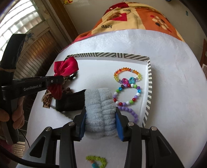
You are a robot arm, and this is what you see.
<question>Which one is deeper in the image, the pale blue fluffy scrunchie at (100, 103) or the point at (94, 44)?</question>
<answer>The point at (94, 44) is more distant.</answer>
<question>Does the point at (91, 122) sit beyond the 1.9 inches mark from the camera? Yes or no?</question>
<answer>Yes</answer>
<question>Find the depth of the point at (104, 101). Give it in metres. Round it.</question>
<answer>Maybe 0.11 metres.</answer>
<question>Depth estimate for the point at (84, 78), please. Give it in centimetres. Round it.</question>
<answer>The camera is 27 centimetres from the point at (84, 78).</answer>
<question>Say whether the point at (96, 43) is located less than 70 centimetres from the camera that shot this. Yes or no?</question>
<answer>Yes</answer>
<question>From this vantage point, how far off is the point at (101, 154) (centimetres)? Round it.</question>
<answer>Around 14 centimetres.</answer>
